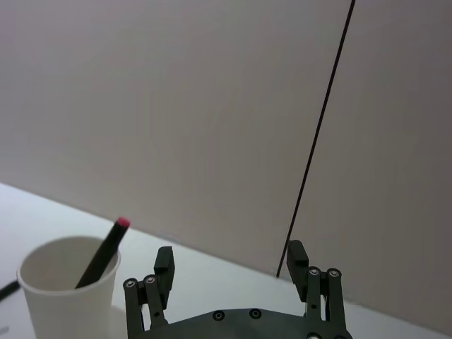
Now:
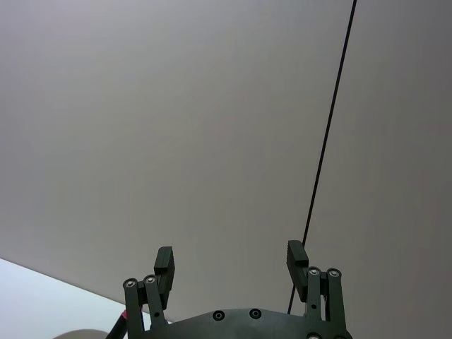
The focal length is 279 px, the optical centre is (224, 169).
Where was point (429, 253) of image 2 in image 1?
[451, 170]
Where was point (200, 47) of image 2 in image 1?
out of view
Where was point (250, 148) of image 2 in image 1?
[258, 56]
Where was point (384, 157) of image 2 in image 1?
[414, 61]
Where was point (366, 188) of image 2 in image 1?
[388, 99]
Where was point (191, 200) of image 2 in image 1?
[193, 119]
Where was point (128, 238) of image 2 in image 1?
[130, 161]
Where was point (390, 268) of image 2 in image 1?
[404, 187]
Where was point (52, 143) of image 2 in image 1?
[42, 59]
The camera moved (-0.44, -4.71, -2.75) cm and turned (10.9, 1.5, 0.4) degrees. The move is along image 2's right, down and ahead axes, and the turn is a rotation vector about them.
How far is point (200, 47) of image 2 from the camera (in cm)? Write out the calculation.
Match in image 1: out of view, so can't triangulate
Estimated depth ≈ 43.2 cm
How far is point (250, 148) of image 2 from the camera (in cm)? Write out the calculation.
Match in image 1: (258, 56)
Lens distortion: small
Without the rotation = (258, 56) rotated by (-10.9, -1.5, -0.4) degrees = (248, 114)
Disparity in y = 114 - 148 = -34 px
Pixels from centre = 114 - 169 = -55 px
Depth = (focal length · move down - pixels from centre · move ahead) / disparity = (279 · (-4.71) - (-55) · (-2.75)) / (-34) = (-1314.09 - 151.25) / (-34) = -1465.34 / (-34) = 43.1 cm
